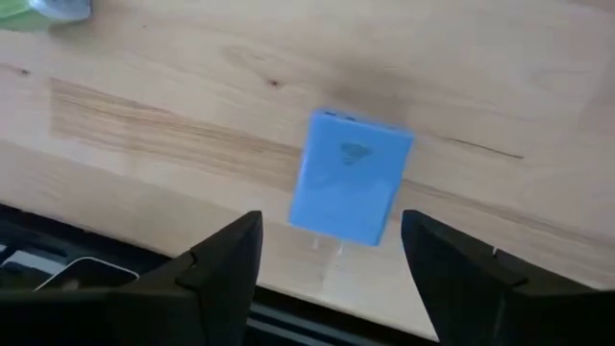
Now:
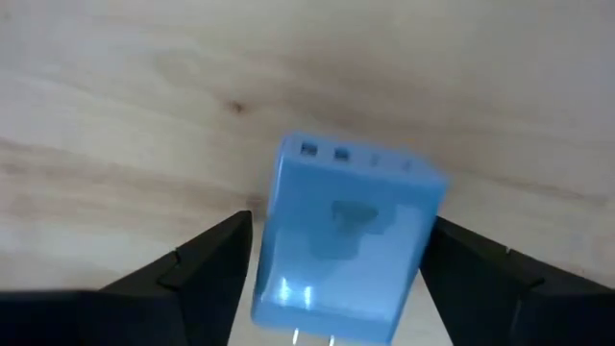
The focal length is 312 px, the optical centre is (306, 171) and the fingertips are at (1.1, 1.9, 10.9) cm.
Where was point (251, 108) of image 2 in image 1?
[282, 84]
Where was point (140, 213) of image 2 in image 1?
[208, 154]
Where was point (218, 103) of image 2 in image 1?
[262, 80]
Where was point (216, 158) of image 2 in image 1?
[259, 116]
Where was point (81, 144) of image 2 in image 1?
[174, 104]
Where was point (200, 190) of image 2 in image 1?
[248, 139]
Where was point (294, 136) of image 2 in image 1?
[316, 106]
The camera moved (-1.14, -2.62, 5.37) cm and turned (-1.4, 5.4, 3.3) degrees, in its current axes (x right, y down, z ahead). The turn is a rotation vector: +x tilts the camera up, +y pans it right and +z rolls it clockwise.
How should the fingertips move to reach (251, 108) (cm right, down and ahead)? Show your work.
In image 1: (282, 84)
Lens distortion: small
With the camera's turn undone = (282, 84) rotated by (1.4, -5.4, -3.3) degrees = (247, 77)
Disparity in y = 77 - 108 = -31 px
Pixels from centre = 77 - 171 = -94 px
Depth = (focal length × move down - pixels from centre × move ahead) / disparity = (312 × (-2.62) - (-94) × 5.37) / (-31) = (-817.44 - (-504.78)) / (-31) = -312.66 / (-31) = 10.1 cm
Right of the camera = (x - centre x) × depth / focal length = (251 - 306) × 10.1 / 312 = -1.8 cm
Down from the camera = (y - centre y) × depth / focal length = (108 - 171) × 10.1 / 312 = -2.0 cm
From the fingertips = (right, down, depth) - fingertips = (-1.8, -2.0, 10.1) - (1.1, 1.9, 10.9) = (-2.9, -3.9, -0.8) cm
Between the fingers? no
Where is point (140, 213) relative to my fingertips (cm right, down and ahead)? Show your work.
In image 1: (208, 154)
Lens distortion: small
With the camera's turn undone = (208, 154) rotated by (1.4, -5.4, -3.3) degrees = (173, 152)
Disparity in y = 152 - 213 = -61 px
Pixels from centre = 152 - 171 = -19 px
Depth = (focal length × move down - pixels from centre × move ahead) / disparity = (312 × (-2.62) - (-19) × 5.37) / (-61) = (-817.44 - (-102.03)) / (-61) = -715.41 / (-61) = 11.7 cm
Right of the camera = (x - centre x) × depth / focal length = (140 - 306) × 11.7 / 312 = -6.2 cm
Down from the camera = (y - centre y) × depth / focal length = (213 - 171) × 11.7 / 312 = 1.6 cm
From the fingertips = (right, down, depth) - fingertips = (-6.2, 1.6, 11.7) - (1.1, 1.9, 10.9) = (-7.3, -0.3, 0.8) cm
Between the fingers? no
